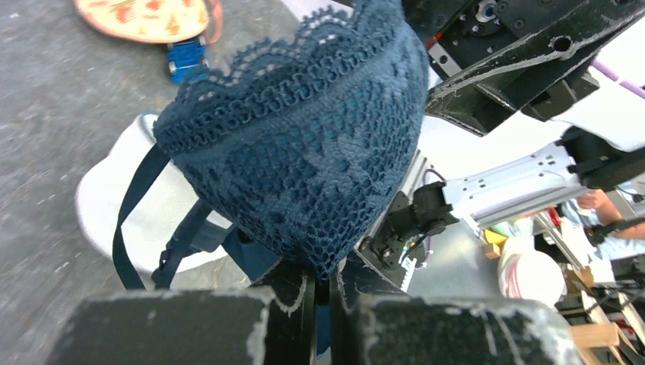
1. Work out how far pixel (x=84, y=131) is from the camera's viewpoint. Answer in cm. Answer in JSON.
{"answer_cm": 41}
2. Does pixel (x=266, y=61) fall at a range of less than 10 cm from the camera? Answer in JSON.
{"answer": true}
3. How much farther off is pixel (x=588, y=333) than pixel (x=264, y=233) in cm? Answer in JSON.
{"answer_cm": 239}
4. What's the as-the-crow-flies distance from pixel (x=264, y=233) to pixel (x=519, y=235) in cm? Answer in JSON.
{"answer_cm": 122}
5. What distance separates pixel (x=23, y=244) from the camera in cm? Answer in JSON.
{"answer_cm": 33}
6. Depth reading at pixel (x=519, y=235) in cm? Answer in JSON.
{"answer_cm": 110}
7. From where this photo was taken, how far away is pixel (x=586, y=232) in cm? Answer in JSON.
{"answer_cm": 133}
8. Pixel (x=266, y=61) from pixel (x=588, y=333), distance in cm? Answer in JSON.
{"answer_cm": 333}
